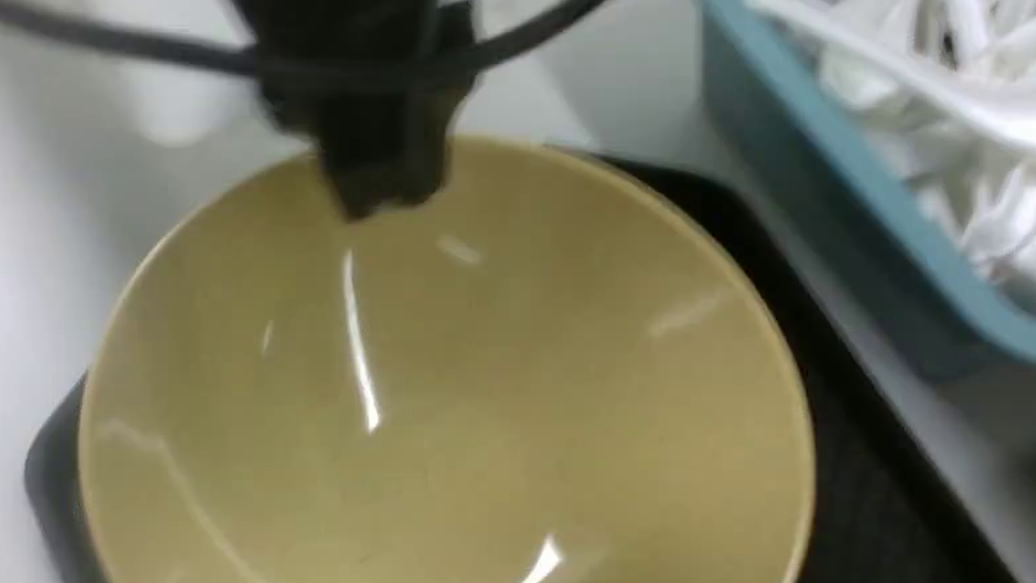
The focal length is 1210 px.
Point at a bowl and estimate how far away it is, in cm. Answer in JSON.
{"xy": [447, 432], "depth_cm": 43.2}
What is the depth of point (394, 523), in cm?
42.1
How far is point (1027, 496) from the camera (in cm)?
45.3
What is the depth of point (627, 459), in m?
0.41
